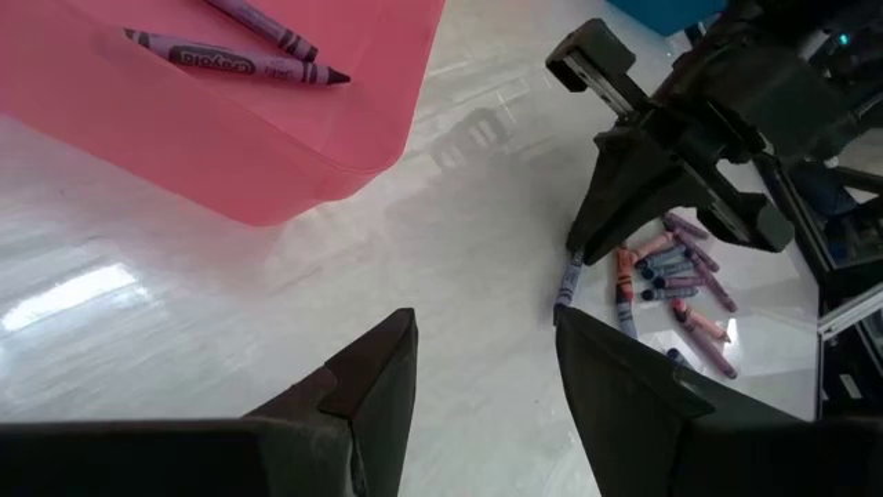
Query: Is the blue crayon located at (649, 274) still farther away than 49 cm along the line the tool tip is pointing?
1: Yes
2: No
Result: 2
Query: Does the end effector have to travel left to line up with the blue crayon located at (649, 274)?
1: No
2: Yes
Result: 1
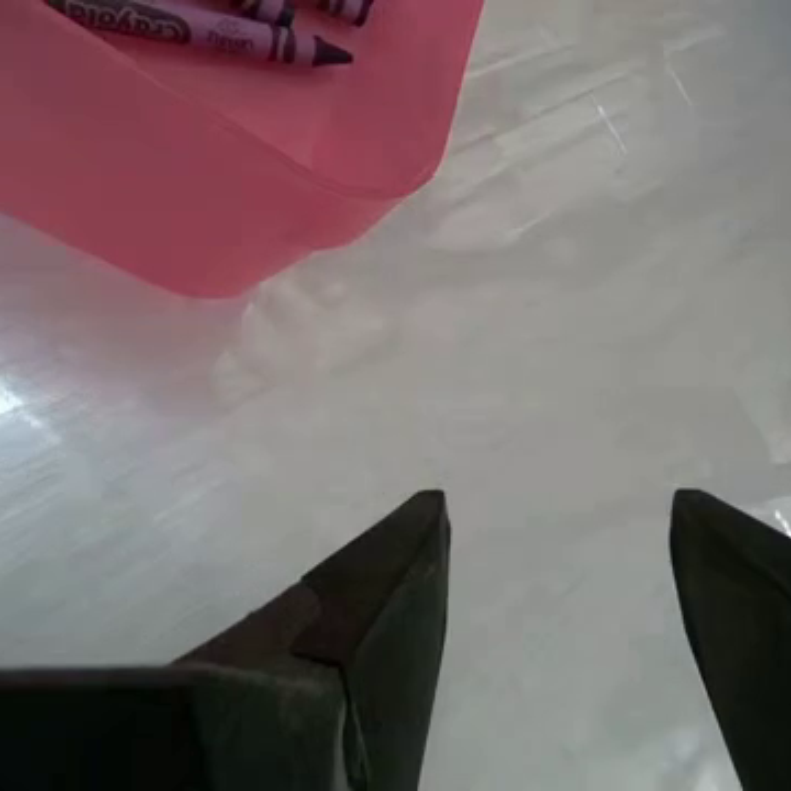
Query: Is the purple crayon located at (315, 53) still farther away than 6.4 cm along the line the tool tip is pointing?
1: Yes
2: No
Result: 1
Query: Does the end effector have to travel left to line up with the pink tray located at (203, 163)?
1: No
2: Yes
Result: 2
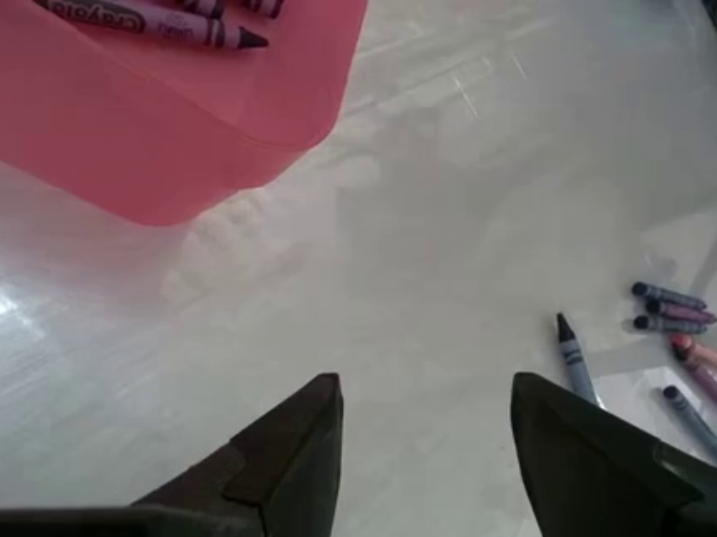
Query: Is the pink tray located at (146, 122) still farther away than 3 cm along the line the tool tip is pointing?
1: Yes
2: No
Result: 2
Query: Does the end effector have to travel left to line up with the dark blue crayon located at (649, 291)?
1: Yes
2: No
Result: 2
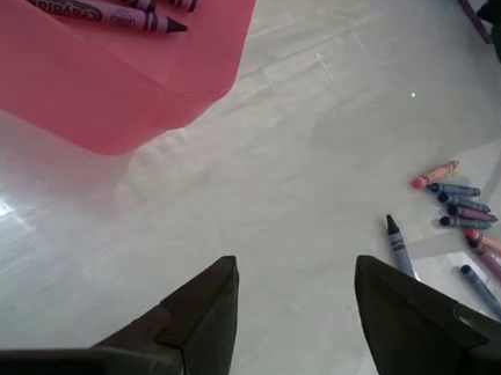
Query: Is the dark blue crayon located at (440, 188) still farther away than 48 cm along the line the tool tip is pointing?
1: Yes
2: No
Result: 2
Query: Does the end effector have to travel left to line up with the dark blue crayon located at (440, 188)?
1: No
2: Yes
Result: 1
